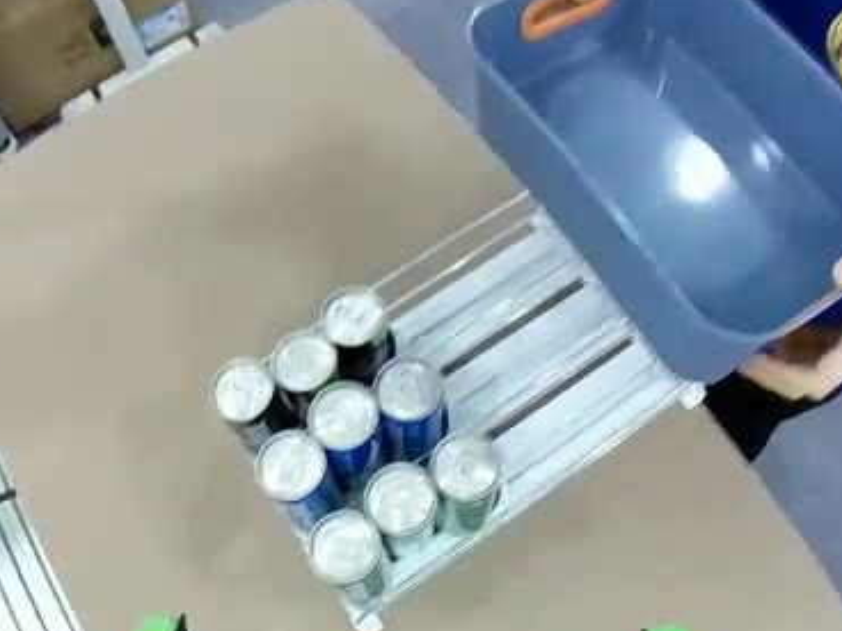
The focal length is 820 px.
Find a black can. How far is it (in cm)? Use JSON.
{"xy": [351, 316], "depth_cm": 65.2}
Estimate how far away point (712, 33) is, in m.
0.516
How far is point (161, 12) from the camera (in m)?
1.896
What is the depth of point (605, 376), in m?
0.751
